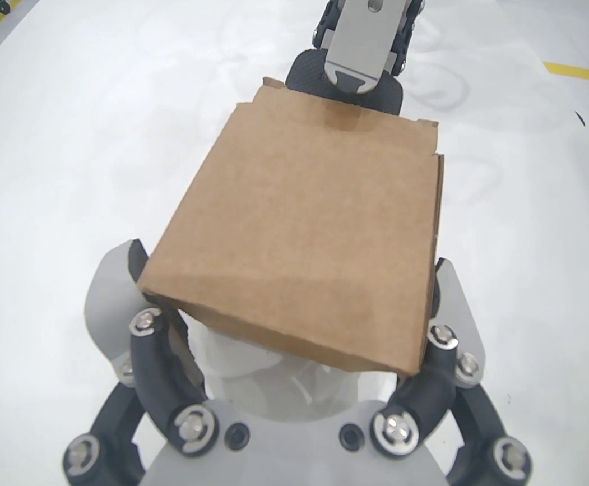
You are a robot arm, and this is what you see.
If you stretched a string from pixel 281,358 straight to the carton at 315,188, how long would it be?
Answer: 95 mm
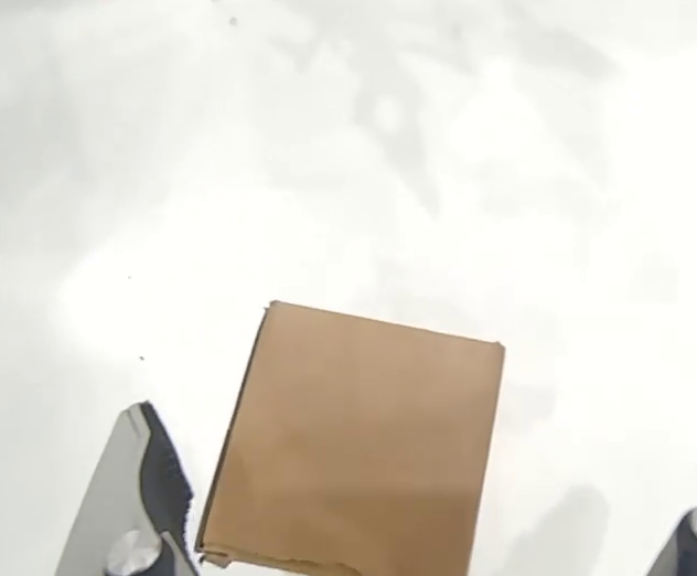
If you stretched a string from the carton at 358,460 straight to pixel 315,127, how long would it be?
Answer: 197 mm
